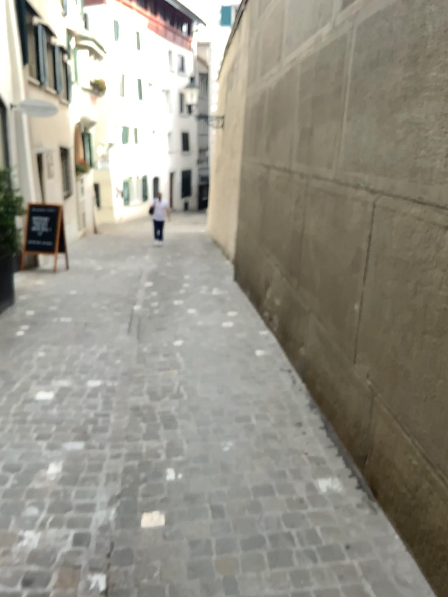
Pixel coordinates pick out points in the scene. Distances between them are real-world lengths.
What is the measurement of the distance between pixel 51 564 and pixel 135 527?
36 cm

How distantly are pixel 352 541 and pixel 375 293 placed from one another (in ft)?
3.49

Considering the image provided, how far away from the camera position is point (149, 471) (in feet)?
8.47

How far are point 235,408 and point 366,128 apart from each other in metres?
1.87

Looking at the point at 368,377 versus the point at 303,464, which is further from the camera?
the point at 303,464

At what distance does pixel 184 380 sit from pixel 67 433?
107 cm

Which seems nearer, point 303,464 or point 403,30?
point 403,30

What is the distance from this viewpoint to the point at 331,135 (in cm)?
310

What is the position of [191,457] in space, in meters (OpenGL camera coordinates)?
(-0.17, -0.89, -2.71)

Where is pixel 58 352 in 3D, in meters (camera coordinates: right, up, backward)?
(-1.40, -0.51, -4.30)

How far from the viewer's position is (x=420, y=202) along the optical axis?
6.35 feet

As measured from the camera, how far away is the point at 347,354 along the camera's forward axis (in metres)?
2.75

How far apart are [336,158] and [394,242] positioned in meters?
1.04

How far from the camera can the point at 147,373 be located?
12.9ft

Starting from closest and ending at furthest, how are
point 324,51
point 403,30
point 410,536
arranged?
point 410,536, point 403,30, point 324,51

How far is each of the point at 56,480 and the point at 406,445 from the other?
165cm

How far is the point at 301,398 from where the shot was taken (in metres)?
3.44

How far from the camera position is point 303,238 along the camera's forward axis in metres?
3.79

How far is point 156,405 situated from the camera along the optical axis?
11.0 ft

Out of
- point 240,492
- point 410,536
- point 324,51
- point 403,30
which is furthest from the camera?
point 324,51

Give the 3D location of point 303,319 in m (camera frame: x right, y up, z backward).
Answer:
(0.59, -0.20, -3.72)

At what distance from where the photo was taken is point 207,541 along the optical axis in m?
2.06
